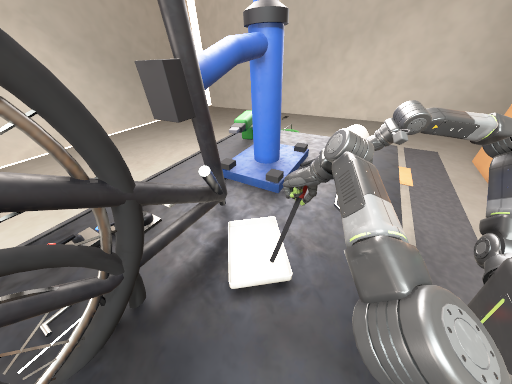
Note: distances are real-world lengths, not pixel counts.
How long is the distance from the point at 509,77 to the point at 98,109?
8704 millimetres

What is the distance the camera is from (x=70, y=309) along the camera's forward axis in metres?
0.612

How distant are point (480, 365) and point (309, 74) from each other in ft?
20.176

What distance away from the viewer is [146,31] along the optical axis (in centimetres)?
502.8

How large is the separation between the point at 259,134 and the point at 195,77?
63.5 cm

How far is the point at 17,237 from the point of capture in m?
2.046

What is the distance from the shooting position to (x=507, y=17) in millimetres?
3233

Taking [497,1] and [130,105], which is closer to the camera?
[497,1]

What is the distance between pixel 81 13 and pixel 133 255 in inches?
241.82

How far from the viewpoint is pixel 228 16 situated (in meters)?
5.392

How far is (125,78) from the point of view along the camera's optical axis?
4.897m

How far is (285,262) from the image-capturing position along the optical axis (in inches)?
28.16

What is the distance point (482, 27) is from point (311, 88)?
10.406 ft

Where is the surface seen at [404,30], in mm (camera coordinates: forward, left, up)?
(3886, -3077, 3347)

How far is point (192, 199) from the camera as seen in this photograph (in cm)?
68.2

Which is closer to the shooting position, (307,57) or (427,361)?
(427,361)

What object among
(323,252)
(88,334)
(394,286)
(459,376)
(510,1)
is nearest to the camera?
(459,376)

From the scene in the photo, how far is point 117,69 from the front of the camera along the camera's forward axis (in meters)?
4.701

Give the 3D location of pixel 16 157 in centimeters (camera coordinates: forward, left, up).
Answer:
(368.2, 470.2, 67.7)

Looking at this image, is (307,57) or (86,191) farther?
(307,57)

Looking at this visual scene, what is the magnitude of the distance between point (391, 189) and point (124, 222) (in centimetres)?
126.7

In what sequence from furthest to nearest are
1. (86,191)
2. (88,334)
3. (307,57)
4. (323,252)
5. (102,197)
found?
(307,57), (323,252), (88,334), (102,197), (86,191)

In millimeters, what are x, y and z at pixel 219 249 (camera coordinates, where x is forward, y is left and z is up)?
(782, 152, -240)
